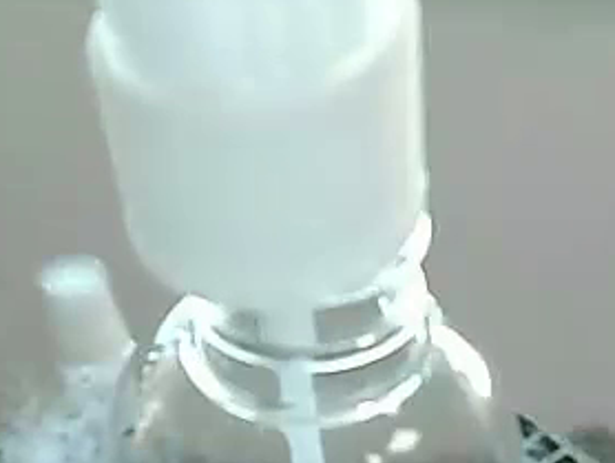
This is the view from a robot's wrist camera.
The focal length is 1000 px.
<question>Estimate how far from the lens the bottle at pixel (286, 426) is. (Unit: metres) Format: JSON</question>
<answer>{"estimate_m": 0.098}</answer>
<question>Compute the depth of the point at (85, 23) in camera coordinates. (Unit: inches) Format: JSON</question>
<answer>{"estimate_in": 16.1}</answer>
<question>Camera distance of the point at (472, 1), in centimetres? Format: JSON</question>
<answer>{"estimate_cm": 43.3}</answer>
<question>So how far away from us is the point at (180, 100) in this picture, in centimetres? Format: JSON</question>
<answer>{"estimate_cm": 8.0}</answer>
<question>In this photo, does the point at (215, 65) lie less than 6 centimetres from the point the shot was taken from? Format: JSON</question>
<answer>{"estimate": false}</answer>
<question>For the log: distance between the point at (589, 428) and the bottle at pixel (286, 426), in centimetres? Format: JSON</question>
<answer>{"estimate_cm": 43.0}</answer>
